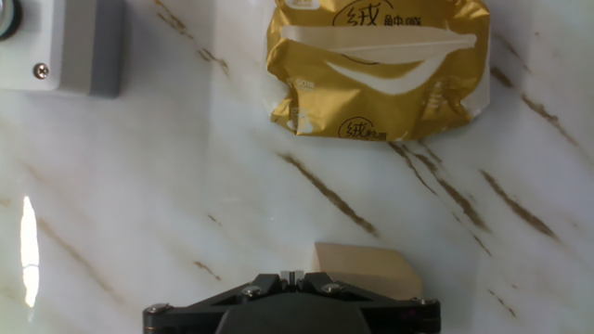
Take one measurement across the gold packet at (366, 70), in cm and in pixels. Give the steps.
Physical size ≈ 12.8 cm
Edges: (267, 70), (488, 70)
Size in pixels = 488 - 267 = 221 px
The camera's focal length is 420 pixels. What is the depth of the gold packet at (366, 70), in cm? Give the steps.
Distance = focal length · physical size / size in pixels = 420 · 12.8 / 221 = 24.3 cm
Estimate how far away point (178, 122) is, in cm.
28.7
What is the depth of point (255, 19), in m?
0.282
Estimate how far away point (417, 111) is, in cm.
24.7
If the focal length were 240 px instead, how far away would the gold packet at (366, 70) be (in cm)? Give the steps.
Distance = focal length · physical size / size in pixels = 240 · 12.8 / 221 = 13.9 cm
